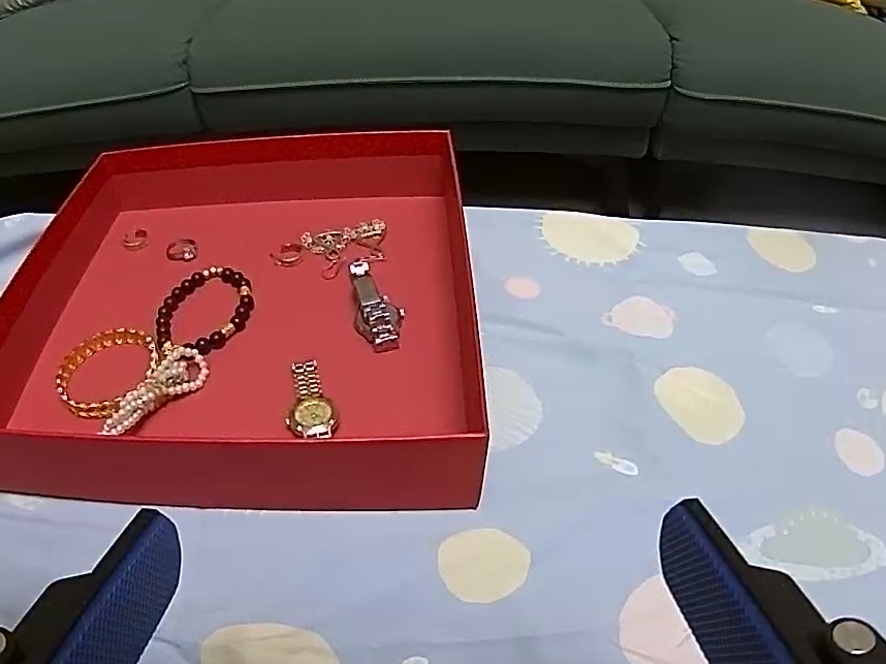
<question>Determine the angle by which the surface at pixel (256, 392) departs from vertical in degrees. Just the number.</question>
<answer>88</answer>
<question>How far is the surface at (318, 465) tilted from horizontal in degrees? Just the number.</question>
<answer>90</answer>
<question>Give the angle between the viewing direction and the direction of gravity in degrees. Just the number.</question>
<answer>47</answer>
